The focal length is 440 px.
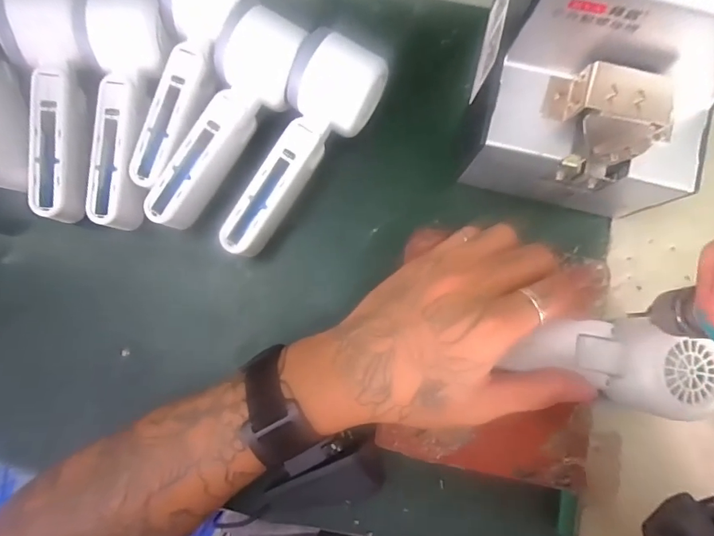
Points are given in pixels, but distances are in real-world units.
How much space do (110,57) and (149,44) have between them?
27 mm

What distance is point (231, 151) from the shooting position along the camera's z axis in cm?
31.0

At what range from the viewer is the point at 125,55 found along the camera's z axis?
0.297m

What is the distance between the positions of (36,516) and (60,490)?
16 mm

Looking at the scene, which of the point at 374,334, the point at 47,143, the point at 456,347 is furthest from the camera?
the point at 47,143

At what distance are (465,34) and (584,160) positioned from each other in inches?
6.03

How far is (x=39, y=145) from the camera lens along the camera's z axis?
289 mm

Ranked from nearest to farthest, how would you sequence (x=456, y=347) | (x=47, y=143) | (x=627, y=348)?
(x=456, y=347) → (x=627, y=348) → (x=47, y=143)

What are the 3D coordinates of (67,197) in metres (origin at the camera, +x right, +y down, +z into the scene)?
(-0.201, -0.049, 0.298)

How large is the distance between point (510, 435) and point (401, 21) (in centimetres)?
30.7

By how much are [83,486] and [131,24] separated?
0.292m

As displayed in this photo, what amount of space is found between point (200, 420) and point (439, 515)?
0.592ft

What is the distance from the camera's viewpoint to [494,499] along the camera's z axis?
0.992ft

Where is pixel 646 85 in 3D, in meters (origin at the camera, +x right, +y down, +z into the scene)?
(0.152, -0.096, 0.233)

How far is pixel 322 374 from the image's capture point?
243 mm

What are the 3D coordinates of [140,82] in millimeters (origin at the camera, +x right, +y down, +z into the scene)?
(-153, -131, 303)

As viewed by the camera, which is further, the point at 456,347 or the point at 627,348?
the point at 627,348

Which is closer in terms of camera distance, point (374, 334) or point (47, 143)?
point (374, 334)

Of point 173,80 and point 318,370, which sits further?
point 173,80

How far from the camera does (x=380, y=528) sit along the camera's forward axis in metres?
0.305

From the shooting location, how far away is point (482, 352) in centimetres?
22.0

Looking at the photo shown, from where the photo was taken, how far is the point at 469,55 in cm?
34.9

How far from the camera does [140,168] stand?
0.296 metres
